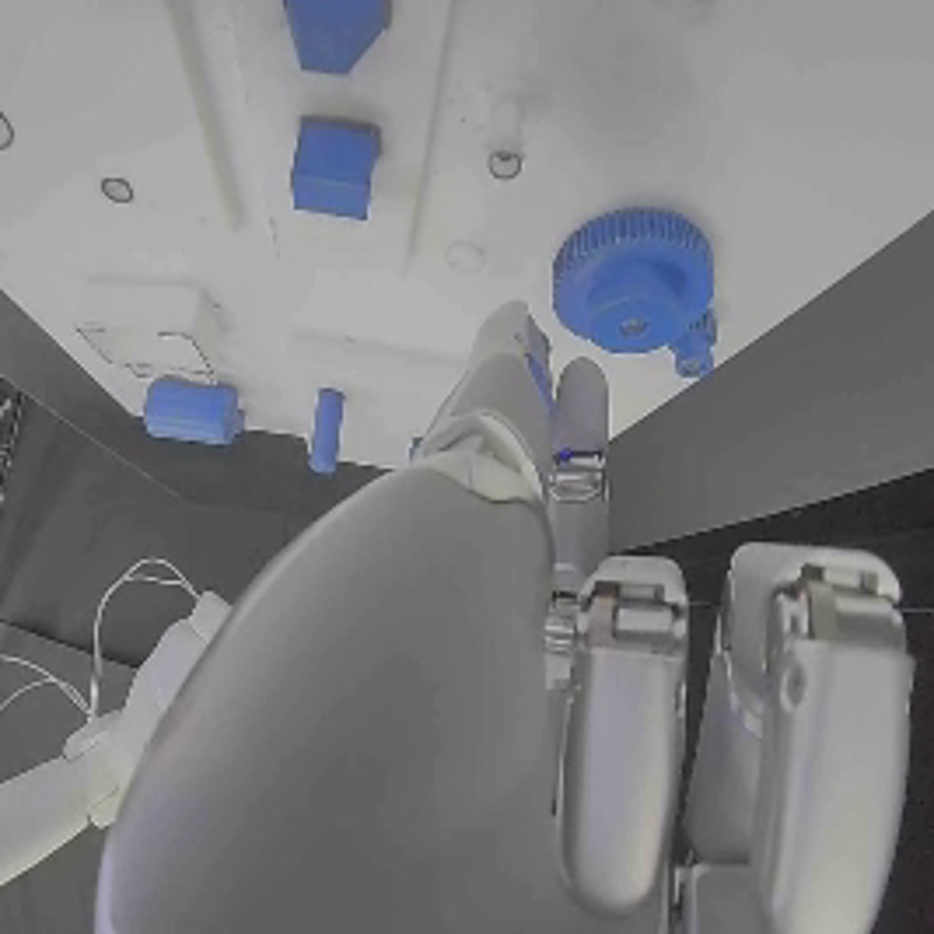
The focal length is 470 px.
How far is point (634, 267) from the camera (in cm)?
14.5
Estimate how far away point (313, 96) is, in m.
0.106
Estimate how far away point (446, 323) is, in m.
0.219
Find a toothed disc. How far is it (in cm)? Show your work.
Location: (631, 281)
Edges: (633, 211), (633, 351)
Span in pixels = 351 − 211 = 140 px
Actual span ≈ 4.5 cm
Distance from the camera = focal length × actual span / span in pixels = 470 × 4.5 / 140 = 15.1 cm
